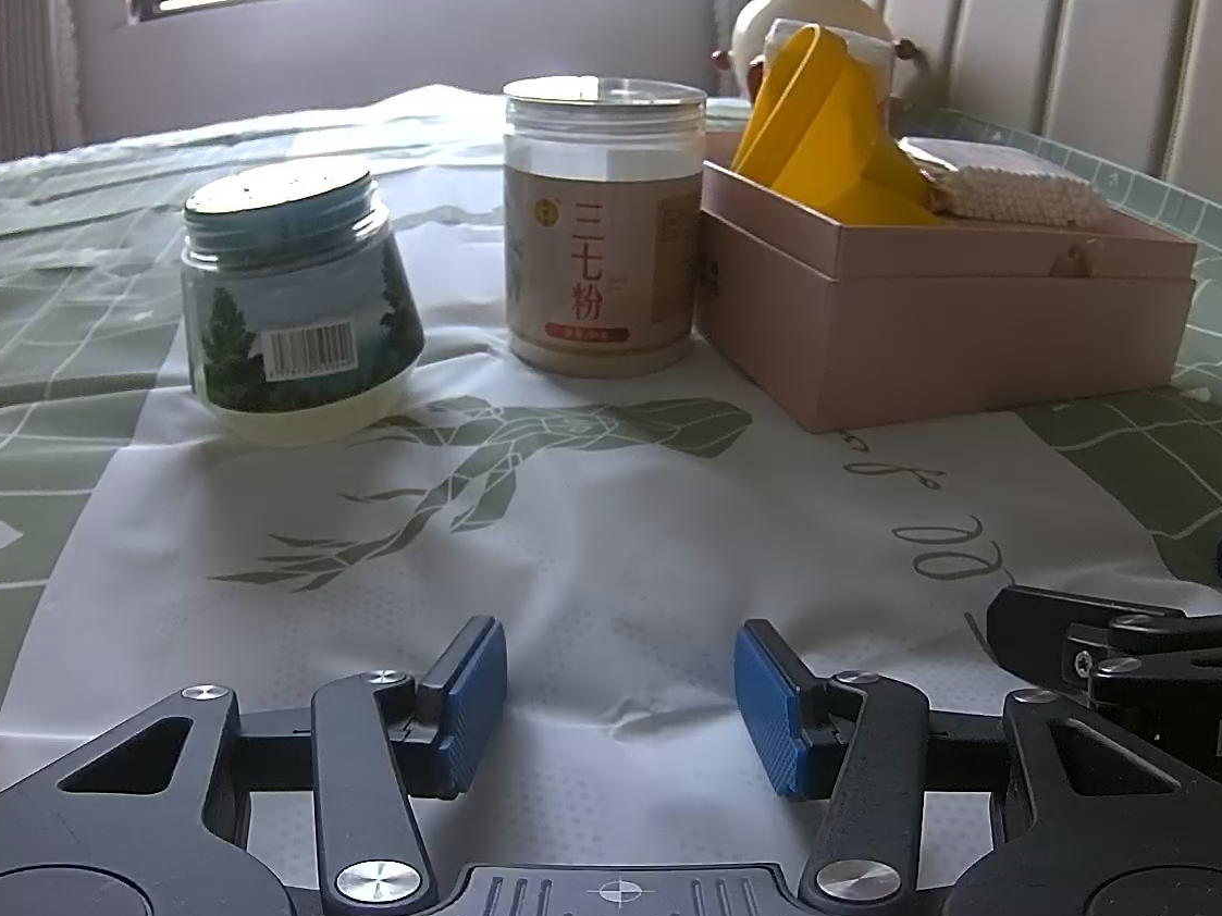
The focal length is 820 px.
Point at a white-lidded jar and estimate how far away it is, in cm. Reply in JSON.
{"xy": [605, 159], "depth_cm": 26.2}
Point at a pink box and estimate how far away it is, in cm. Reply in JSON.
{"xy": [860, 326], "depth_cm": 24.2}
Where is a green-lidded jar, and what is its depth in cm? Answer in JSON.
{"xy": [303, 326], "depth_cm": 23.5}
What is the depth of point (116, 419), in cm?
25.1
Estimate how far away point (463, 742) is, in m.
0.110
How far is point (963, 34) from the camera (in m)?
0.903
